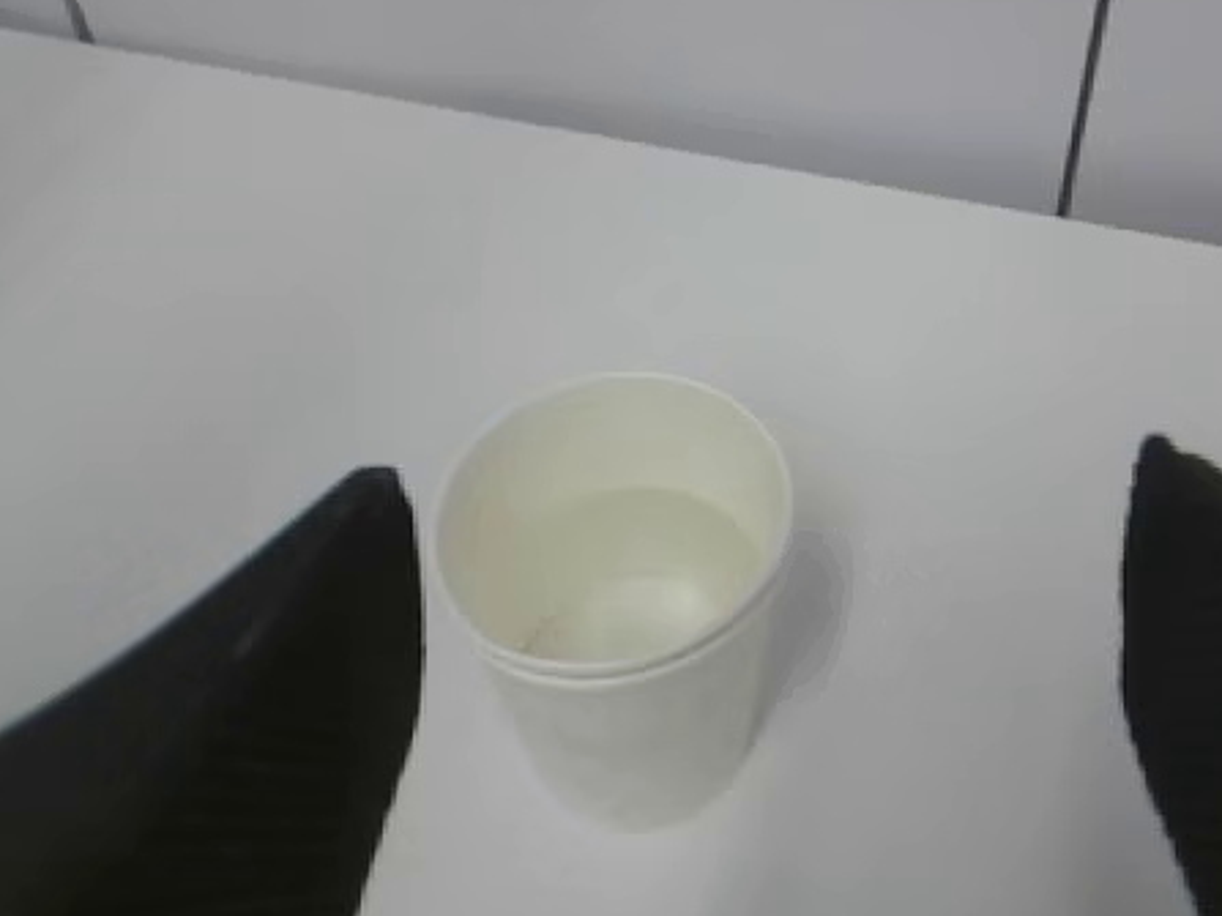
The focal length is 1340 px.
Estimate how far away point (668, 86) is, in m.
0.508
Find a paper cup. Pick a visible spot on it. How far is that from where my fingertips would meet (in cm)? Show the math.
Where the fingertips would meet: at (769, 541), depth: about 12.1 cm
Paper cup: at (616, 526), depth: about 32.2 cm
Forward = object depth - fingertip depth = 32.2 - 12.1 = 20.1 cm
Right of the fingertips: about -3.9 cm
Down from the fingertips: about 3.9 cm
Straight-line distance = sqrt(forward^2 + right^2 + down^2) = sqrt(20.1^2 + (-3.9)^2 + 3.9^2) = 20.8 cm
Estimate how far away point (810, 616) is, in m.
0.353
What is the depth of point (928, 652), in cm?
34.5
